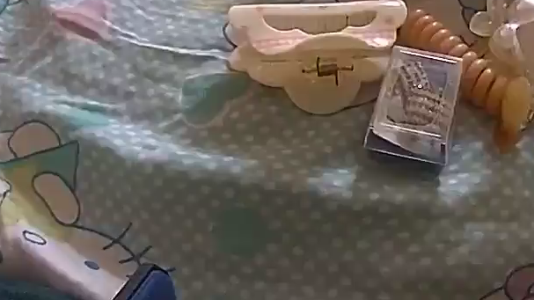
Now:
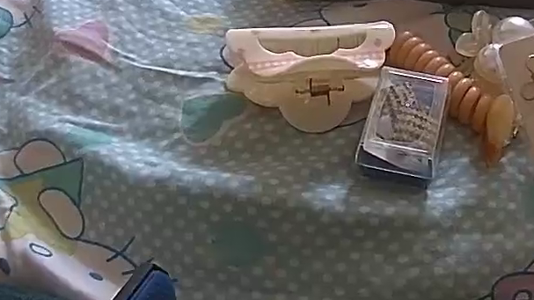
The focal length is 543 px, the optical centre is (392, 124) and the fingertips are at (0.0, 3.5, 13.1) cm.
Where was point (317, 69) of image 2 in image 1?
[324, 48]
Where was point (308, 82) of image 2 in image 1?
[315, 61]
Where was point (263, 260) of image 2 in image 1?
[266, 249]
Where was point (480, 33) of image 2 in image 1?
[495, 12]
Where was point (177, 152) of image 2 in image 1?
[176, 134]
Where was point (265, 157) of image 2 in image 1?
[269, 139]
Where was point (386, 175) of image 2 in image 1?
[396, 160]
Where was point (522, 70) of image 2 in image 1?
out of view
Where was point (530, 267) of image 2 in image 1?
out of view
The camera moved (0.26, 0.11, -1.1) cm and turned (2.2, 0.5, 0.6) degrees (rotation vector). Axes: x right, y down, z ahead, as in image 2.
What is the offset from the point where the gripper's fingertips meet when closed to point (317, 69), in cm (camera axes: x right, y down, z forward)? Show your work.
Match in image 1: (324, 48)
Lens distortion: small
Corrected for the turn = (324, 48) rotated by (-2.2, -0.5, -0.6) degrees = (319, 70)
Shift in x = 319 - 317 = 2 px, too small to triangulate
Depth ≈ 22.3 cm
Right of the camera = (x - centre x) · depth / focal length = (317 - 392) · 22.3 / 543 = -3.1 cm
Down from the camera = (y - centre y) · depth / focal length = (69 - 124) · 22.3 / 543 = -2.3 cm
Offset = (right, down, depth) - fingertips = (-3.1, -2.3, 22.3) - (0.0, 3.5, 13.1) = (-3.1, -5.8, 9.2) cm
Is that point where the fingertips would close? no
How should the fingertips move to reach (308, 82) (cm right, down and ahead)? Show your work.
Match in image 1: (315, 61)
Lens distortion: small
Corrected for the turn = (315, 61) rotated by (-2.2, -0.5, -0.6) degrees = (310, 83)
Shift in x = 310 - 308 = 2 px, too small to triangulate
Depth ≈ 22.4 cm
Right of the camera = (x - centre x) · depth / focal length = (308 - 392) · 22.4 / 543 = -3.5 cm
Down from the camera = (y - centre y) · depth / focal length = (82 - 124) · 22.4 / 543 = -1.7 cm
Offset = (right, down, depth) - fingertips = (-3.5, -1.7, 22.4) - (0.0, 3.5, 13.1) = (-3.5, -5.2, 9.3) cm
Is that point where the fingertips would close? no
